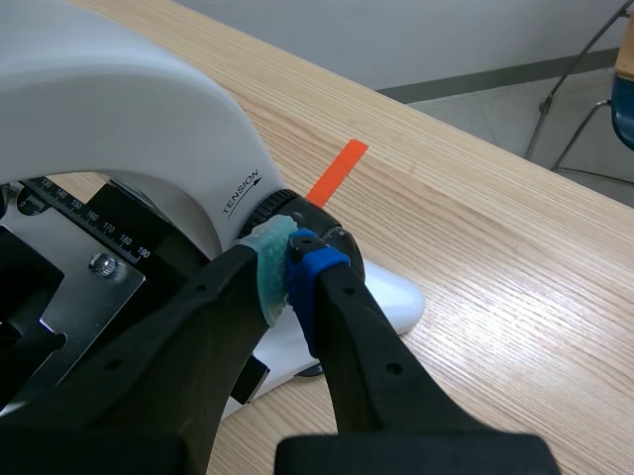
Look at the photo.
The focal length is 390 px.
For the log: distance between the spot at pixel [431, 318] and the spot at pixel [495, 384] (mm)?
68
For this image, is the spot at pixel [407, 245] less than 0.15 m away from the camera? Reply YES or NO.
NO
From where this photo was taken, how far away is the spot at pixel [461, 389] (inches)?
12
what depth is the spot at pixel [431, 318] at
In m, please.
0.32
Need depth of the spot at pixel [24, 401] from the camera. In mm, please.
131
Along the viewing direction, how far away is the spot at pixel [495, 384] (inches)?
12
